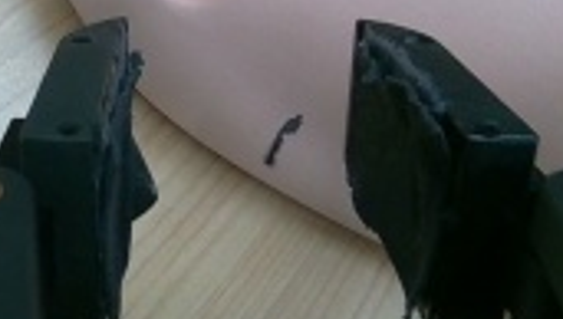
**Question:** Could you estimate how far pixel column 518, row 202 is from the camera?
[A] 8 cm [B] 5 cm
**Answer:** A

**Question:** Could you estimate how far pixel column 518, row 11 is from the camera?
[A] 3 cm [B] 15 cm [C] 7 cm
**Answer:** B

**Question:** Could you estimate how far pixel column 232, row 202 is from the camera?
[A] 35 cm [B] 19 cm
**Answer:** B

